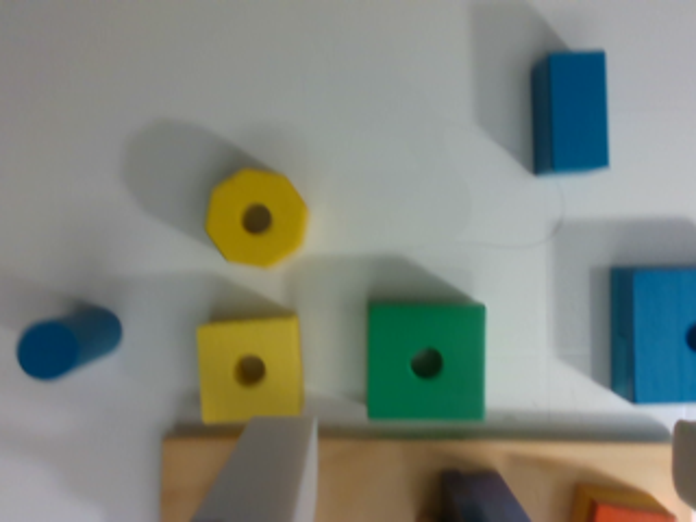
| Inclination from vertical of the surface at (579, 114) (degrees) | 89 |
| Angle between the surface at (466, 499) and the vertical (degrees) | 2 |
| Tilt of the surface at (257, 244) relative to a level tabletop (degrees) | 3 |
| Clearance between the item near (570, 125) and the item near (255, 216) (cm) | 12.3 |
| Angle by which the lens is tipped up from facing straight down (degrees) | 2 |
